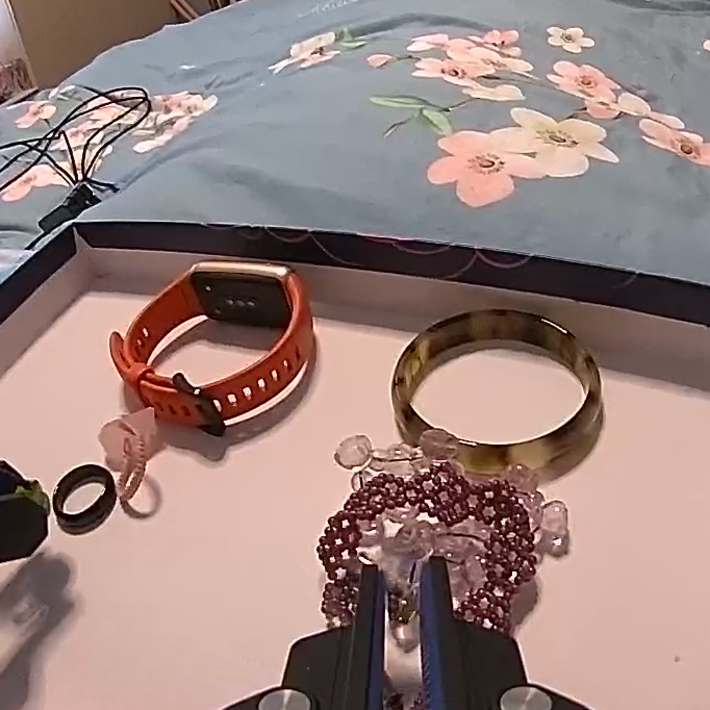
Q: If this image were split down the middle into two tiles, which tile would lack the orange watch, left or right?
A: Right.
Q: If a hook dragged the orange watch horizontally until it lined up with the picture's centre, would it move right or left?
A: Right.
